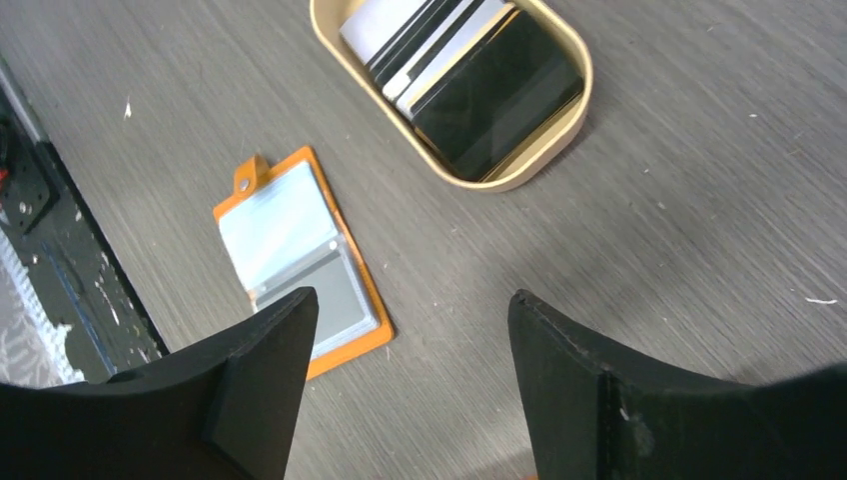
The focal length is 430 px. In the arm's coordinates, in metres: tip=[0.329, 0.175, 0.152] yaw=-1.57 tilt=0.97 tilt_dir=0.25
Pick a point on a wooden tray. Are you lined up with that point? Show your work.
Wooden tray: pixel (562, 134)
Going straight down, the gripper lands at: (484, 284)
Error right in the picture ≈ 0.051 m
Error up in the picture ≈ 0.079 m
Picture right, in the arm's axes = (cos(yaw), sin(yaw)) = (cos(-1.57), sin(-1.57)) = (0.001, -1.000)
Picture up, in the arm's axes = (-sin(yaw), cos(yaw)) = (1.000, 0.001)
Move = error right * picture right + error up * picture up = 0.051 * (0.001, -1.000) + 0.079 * (1.000, 0.001) = (0.079, -0.051) m
New position = tip + move = (0.329, 0.175) + (0.079, -0.051) = (0.408, 0.124) m
Length of the move = sqrt(0.079^2 + (-0.051)^2) = 0.094 m
Lined up (within 0.02 m)? 0.094 >= 0.02, so no
